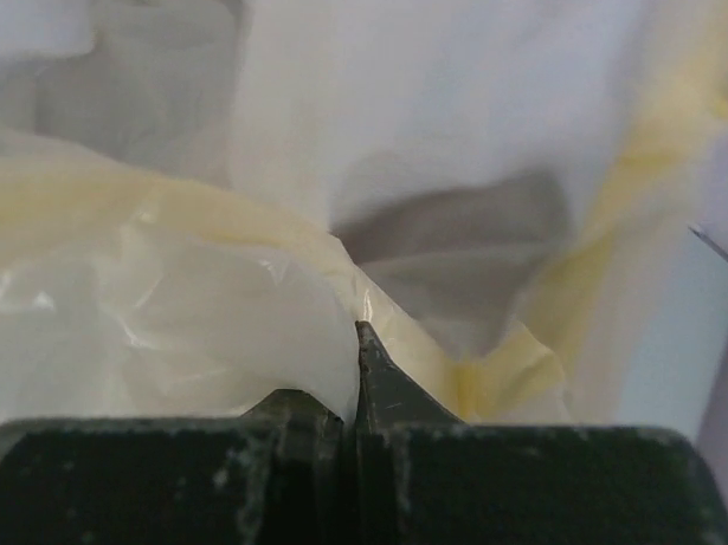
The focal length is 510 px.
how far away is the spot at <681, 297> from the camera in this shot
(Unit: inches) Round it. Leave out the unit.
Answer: 25
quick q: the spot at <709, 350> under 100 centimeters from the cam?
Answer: Yes
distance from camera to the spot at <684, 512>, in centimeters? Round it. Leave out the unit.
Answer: 3
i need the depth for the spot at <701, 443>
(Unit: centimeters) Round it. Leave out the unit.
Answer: 62
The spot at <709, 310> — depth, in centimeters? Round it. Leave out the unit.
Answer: 64
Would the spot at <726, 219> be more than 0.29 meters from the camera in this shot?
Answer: Yes
